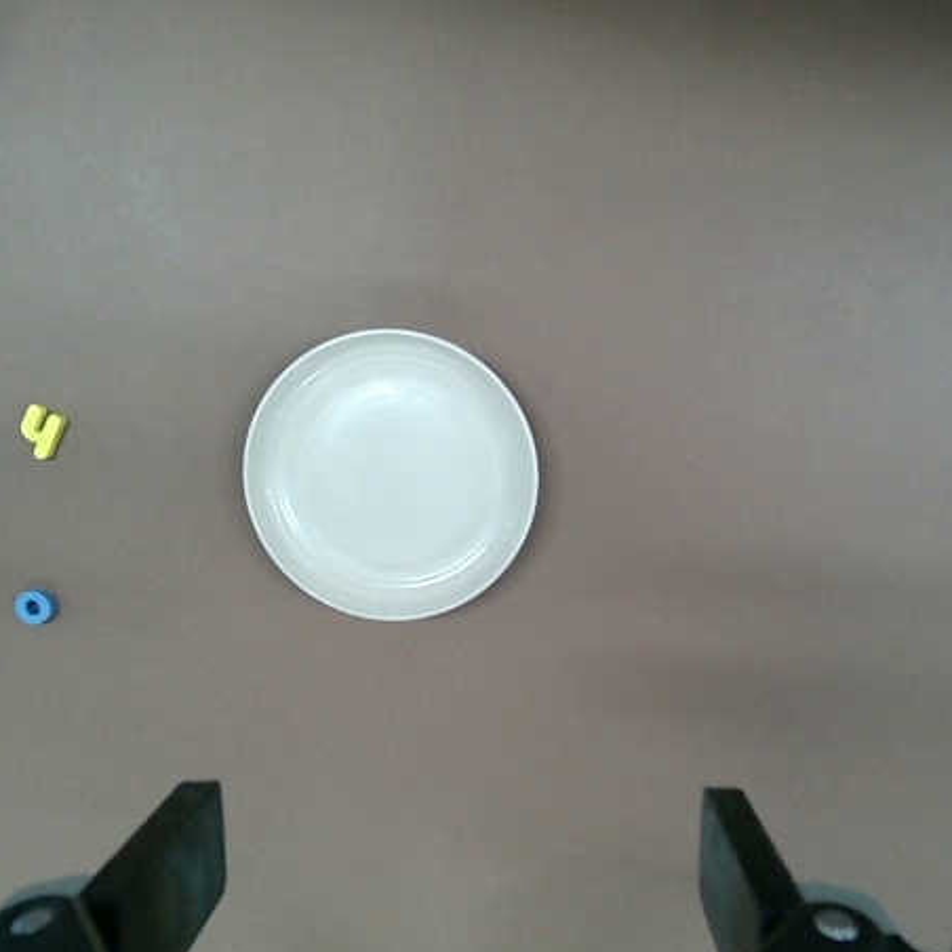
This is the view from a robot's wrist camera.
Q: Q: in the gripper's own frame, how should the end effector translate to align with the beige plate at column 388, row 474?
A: 7.9 centimetres to the left / 3.6 centimetres up
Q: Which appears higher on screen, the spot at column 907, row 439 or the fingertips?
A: the spot at column 907, row 439
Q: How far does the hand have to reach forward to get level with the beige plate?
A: approximately 41.3 centimetres
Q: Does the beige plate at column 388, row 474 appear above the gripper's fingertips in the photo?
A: yes
